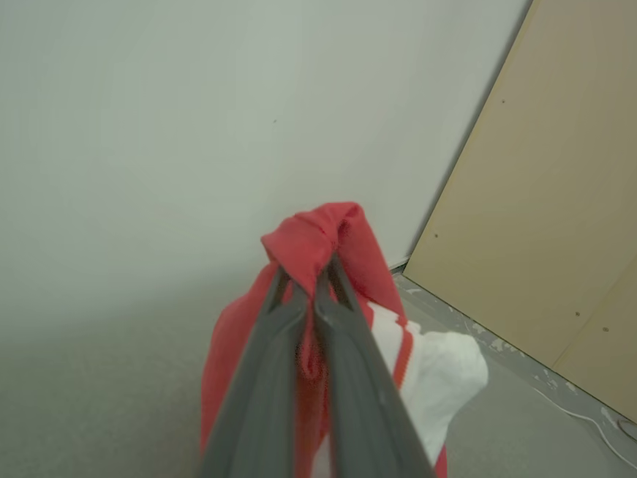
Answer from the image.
Q: hey which is further back, the tan board at x=631, y=189 or point x=464, y=233
A: Point x=464, y=233.
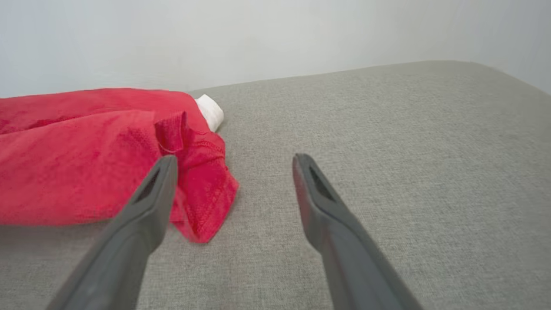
Q: hey which is further back, point x=221, y=127 or point x=334, y=180
A: Point x=221, y=127.
